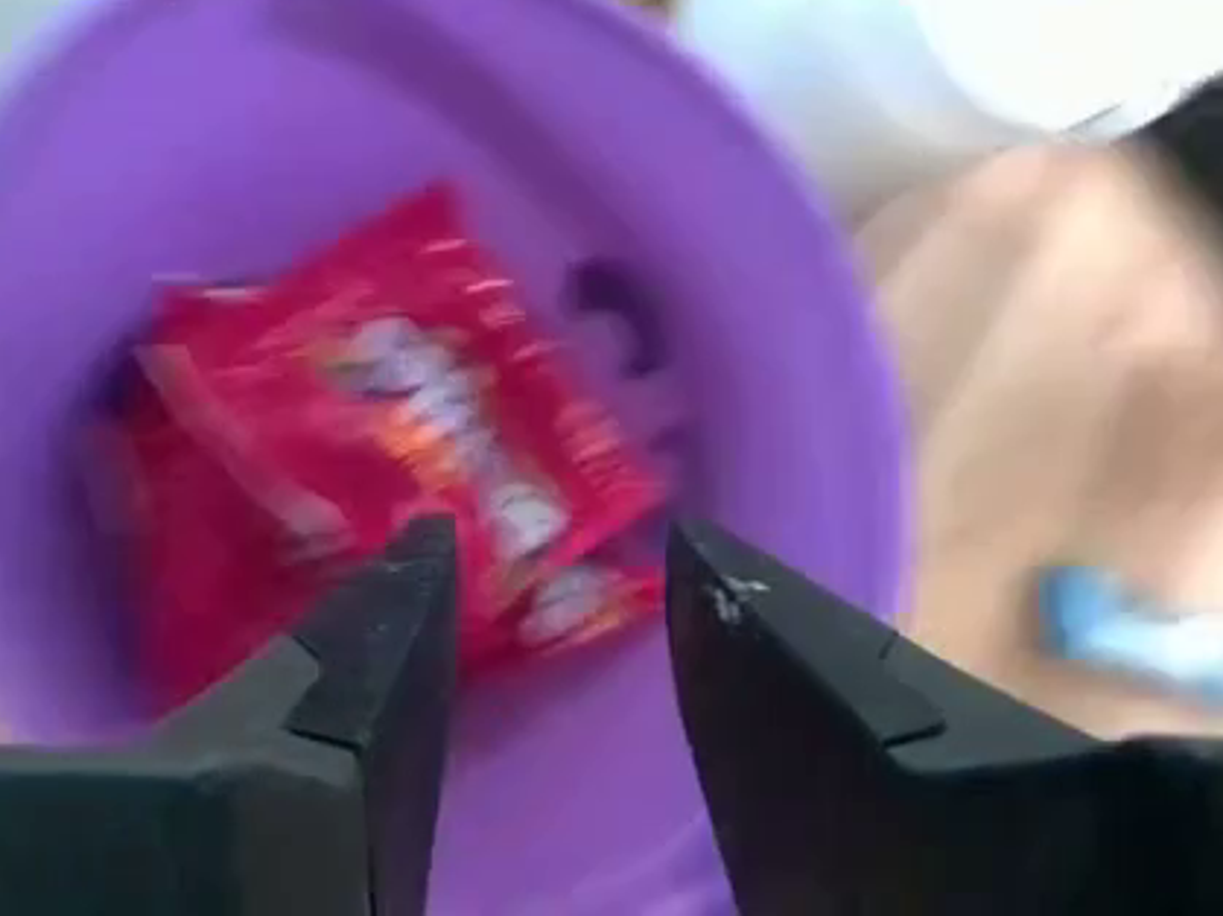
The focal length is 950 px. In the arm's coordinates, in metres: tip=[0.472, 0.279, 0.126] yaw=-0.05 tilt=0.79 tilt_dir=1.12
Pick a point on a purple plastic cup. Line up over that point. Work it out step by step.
Purple plastic cup: pixel (340, 59)
Where the gripper would land: (329, 665)
Gap right in the picture ~ -0.026 m
Gap up in the picture ~ 0.090 m
Picture right, in the arm's axes = (cos(yaw), sin(yaw)) = (cos(-0.05), sin(-0.05)) = (0.999, -0.050)
Picture up, in the arm's axes = (-sin(yaw), cos(yaw)) = (0.050, 0.999)
Move = gap right * picture right + gap up * picture up = -0.026 * (0.999, -0.050) + 0.090 * (0.050, 0.999) = (-0.021, 0.091) m
Goal = tip + move = (0.472, 0.279) + (-0.021, 0.091) = (0.451, 0.370) m
Distance to move = sqrt((-0.021)**2 + 0.091**2) = 0.093 m
Lined up before moving (within 0.02 m)? 0.093 >= 0.02, so no
